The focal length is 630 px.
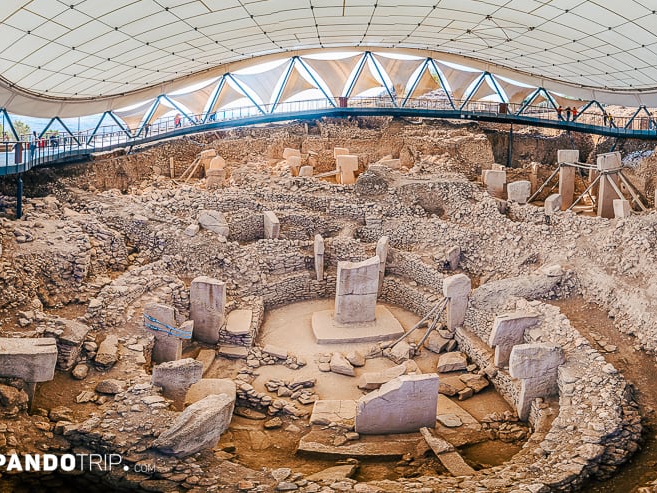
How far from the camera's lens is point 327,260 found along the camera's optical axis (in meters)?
17.4

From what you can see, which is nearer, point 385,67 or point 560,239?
point 560,239

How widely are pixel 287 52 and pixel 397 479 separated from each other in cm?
1833

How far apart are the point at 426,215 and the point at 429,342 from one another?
17.9 ft

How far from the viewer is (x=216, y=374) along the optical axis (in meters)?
12.6

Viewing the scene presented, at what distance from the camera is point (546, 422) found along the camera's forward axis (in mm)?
10210

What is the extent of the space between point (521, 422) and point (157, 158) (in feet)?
53.5

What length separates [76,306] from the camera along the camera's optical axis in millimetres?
12530

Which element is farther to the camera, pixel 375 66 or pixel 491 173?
pixel 375 66

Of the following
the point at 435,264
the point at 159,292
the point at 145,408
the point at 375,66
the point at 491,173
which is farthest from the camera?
the point at 375,66

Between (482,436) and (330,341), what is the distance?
15.0 feet

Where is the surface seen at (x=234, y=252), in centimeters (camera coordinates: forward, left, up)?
(1607, 240, -15)

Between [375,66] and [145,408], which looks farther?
[375,66]

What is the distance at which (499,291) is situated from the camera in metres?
13.8

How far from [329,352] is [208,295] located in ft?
9.60

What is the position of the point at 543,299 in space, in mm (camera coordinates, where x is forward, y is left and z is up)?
(13539, -4668, -1151)

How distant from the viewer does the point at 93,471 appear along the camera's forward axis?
8403 millimetres

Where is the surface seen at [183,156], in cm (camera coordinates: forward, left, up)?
(2361, 544, 338)

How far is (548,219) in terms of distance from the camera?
1622 cm

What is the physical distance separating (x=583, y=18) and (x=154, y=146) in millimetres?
14904

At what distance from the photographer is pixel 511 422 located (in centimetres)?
1100

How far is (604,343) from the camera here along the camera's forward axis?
1172 cm

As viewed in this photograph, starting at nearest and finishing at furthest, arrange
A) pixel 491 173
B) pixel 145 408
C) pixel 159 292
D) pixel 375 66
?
1. pixel 145 408
2. pixel 159 292
3. pixel 491 173
4. pixel 375 66
